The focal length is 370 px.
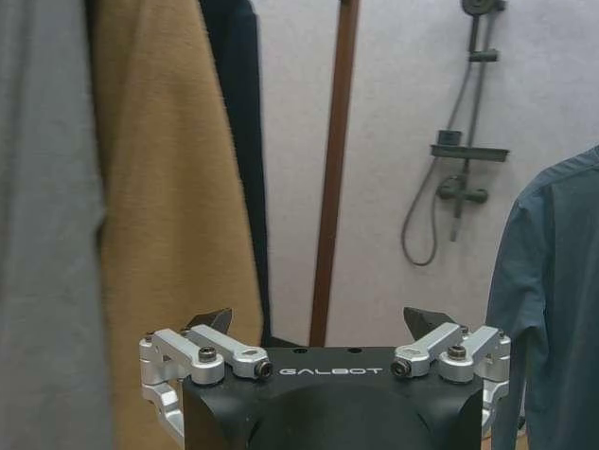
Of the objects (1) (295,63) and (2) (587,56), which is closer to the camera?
(2) (587,56)

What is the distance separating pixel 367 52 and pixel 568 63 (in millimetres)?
768

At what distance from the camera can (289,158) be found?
6.278 feet

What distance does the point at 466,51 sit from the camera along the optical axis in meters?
1.50

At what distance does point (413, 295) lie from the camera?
1.70 meters

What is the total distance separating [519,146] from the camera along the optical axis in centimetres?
145.9

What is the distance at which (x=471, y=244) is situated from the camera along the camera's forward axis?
157.2 centimetres

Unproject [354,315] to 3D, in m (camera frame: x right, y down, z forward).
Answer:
(0.270, 0.449, 1.840)

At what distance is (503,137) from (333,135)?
3.057ft

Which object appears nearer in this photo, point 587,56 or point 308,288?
point 587,56

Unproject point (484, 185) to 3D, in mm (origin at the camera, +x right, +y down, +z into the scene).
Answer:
(759, -162, 1526)

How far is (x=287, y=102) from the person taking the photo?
74.19 inches

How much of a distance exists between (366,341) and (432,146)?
3.166ft

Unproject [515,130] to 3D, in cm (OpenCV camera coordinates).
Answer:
(84.4, -37.0, 145.8)

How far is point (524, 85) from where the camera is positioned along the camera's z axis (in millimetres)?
1428

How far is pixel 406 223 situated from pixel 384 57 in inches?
28.99

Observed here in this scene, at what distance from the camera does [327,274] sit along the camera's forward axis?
102.2 cm

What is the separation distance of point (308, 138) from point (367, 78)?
392mm

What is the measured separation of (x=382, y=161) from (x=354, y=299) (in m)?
0.68

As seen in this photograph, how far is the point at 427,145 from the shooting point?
63.25 inches
